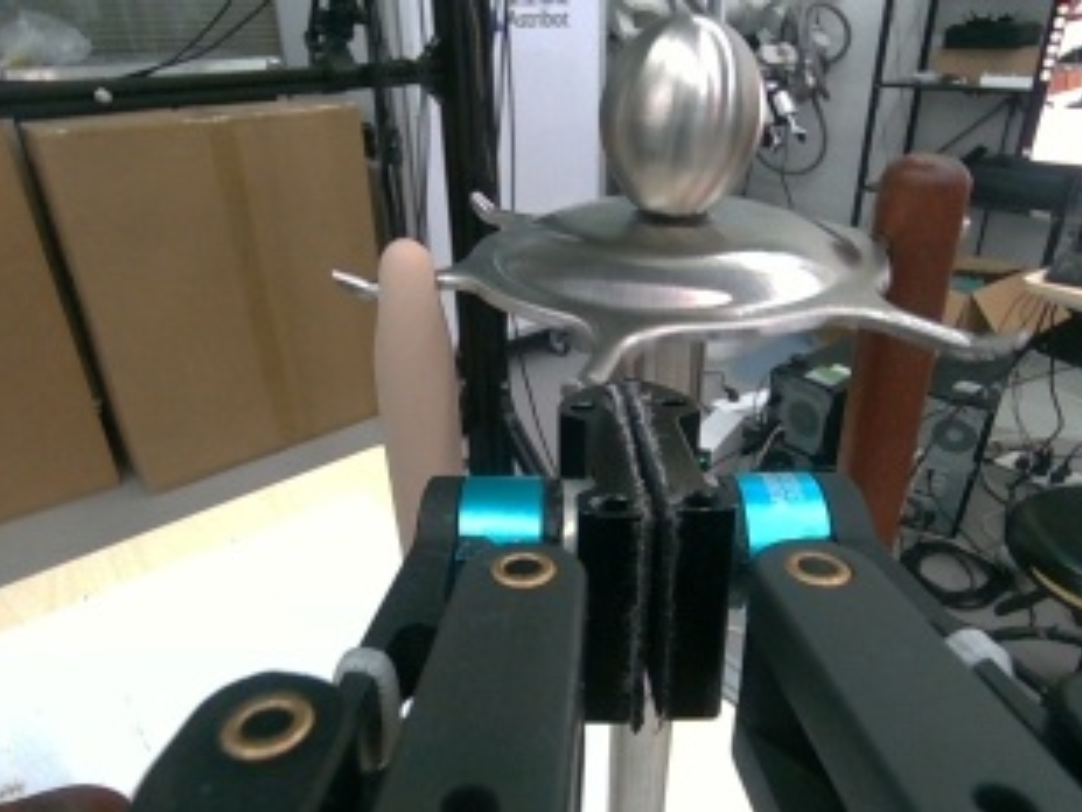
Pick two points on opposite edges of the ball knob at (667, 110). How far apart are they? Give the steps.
Actual size ≈ 3.0 cm
Opposite edges: (607, 90), (756, 140)
Apparent size = √((756 − 607)² + (140 − 90)²) = 157 px
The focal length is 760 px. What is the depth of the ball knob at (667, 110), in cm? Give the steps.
Distance = focal length × actual size / apparent size = 760 × 3.0 / 157 = 14.5 cm
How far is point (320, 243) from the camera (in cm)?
203.8
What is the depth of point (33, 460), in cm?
184.8
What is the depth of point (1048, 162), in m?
1.43
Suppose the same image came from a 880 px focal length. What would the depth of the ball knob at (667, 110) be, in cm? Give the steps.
Distance = focal length × actual size / apparent size = 880 × 3.0 / 157 = 16.8 cm
